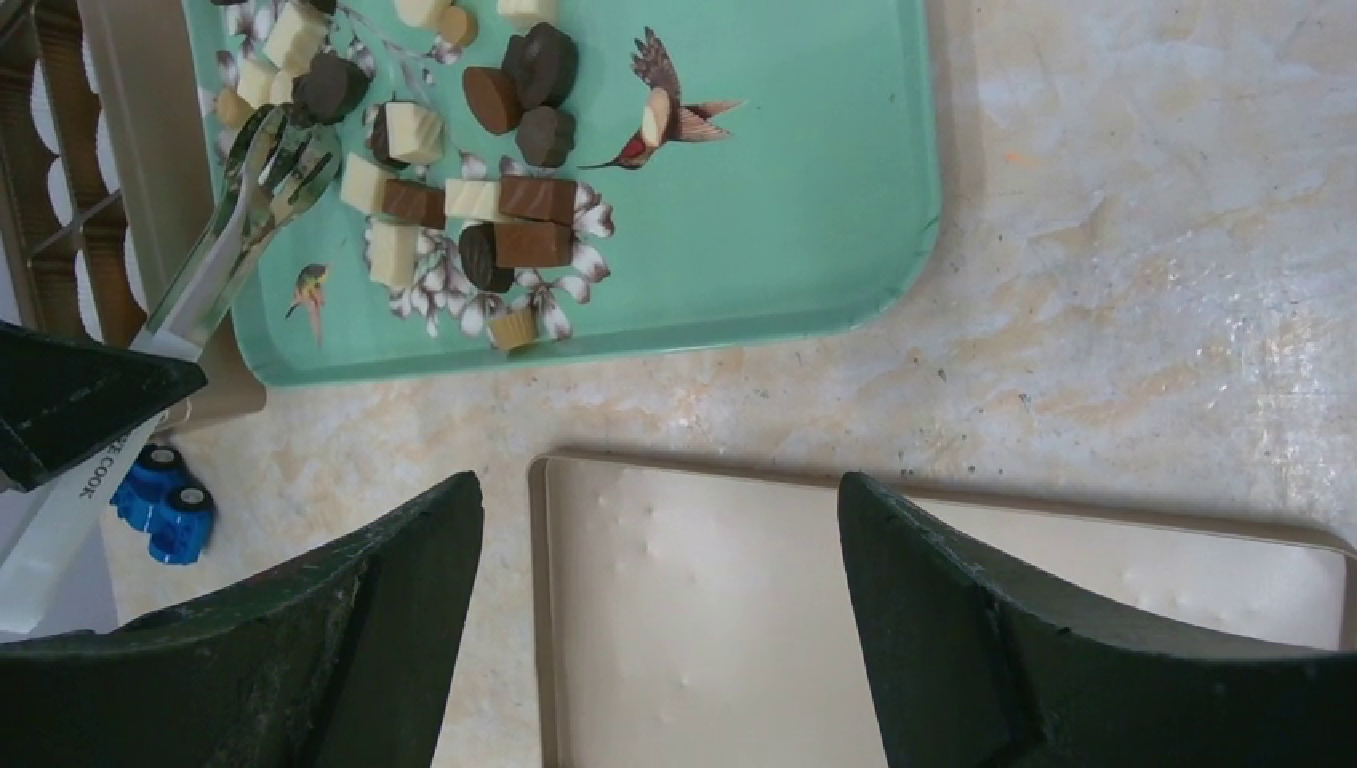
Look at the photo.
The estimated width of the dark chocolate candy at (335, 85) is 31 mm.
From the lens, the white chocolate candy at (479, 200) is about 339 mm away.
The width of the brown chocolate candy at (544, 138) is 26 mm.
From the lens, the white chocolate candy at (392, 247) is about 376 mm away.
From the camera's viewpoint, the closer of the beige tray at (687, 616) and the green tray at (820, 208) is the green tray.
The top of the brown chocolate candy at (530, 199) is 20 mm above the table.
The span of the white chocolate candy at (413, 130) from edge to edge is 25 mm.
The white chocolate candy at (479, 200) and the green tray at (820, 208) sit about 169 mm from each other.
